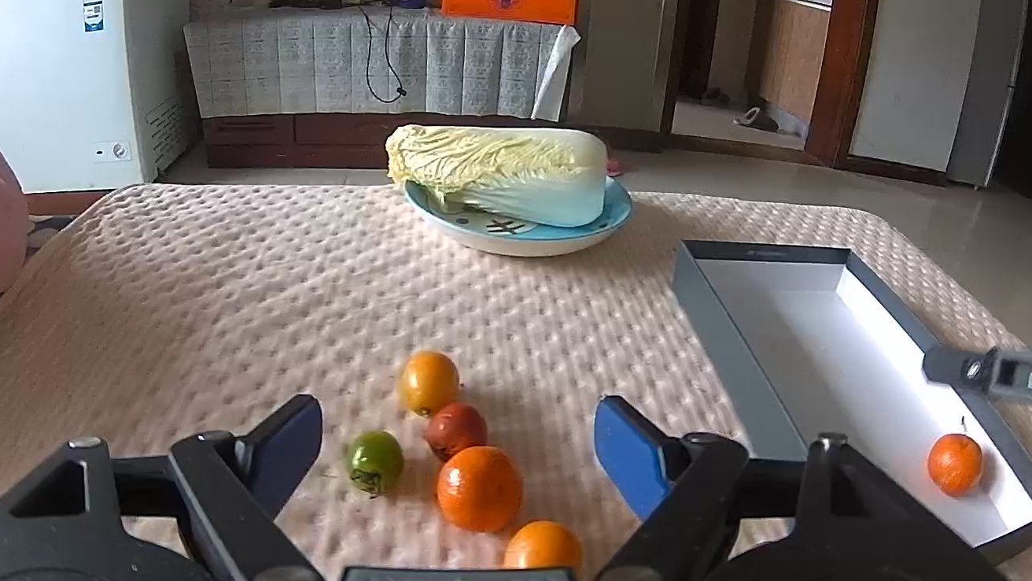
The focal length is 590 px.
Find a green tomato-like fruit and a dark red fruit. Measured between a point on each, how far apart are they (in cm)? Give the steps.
Green tomato-like fruit: at (375, 463), depth ≈ 25.9 cm
Dark red fruit: at (455, 431), depth ≈ 27.4 cm
Offset across the image ≈ 3.9 cm
Depth offset = 27.4 − 25.9 = 1.5 cm
Total distance = √(offset across the image² + depth offset²) = √(3.9² + 1.5²) = 4.2 cm
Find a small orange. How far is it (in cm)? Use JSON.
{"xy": [542, 545], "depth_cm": 21.6}
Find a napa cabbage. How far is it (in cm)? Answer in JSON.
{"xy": [501, 174], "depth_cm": 48.3}
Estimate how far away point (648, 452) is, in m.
0.107
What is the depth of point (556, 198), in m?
0.482
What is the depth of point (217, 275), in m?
0.428
